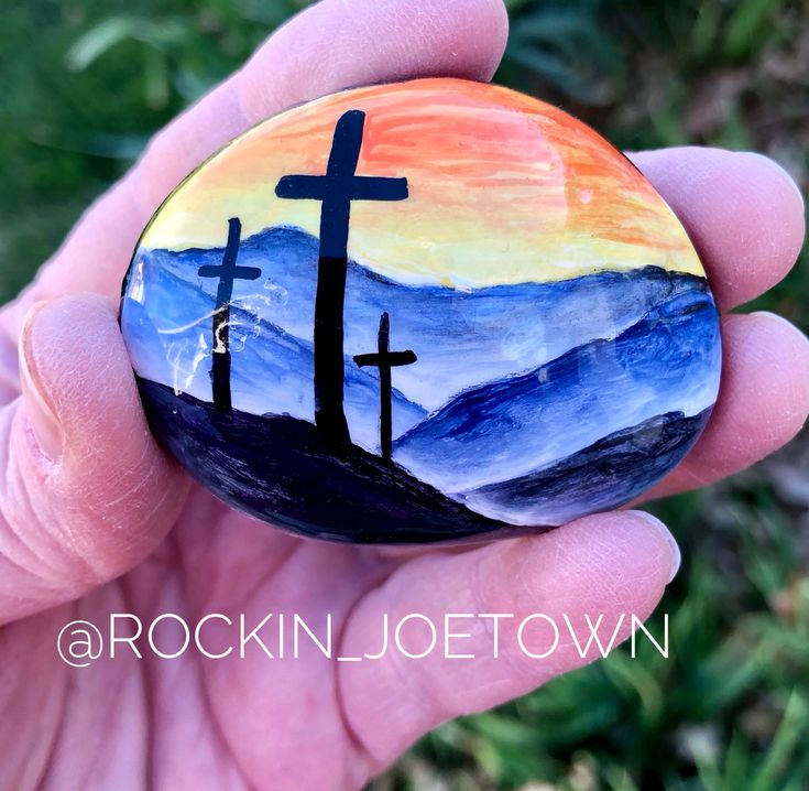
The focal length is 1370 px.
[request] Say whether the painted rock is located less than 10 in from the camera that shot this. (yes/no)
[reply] Yes
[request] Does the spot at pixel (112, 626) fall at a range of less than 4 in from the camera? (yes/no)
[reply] No
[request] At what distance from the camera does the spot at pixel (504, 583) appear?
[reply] 6.7 in
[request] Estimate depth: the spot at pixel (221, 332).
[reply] 5.8 in
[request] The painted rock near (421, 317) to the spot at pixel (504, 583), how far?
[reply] 1.6 in
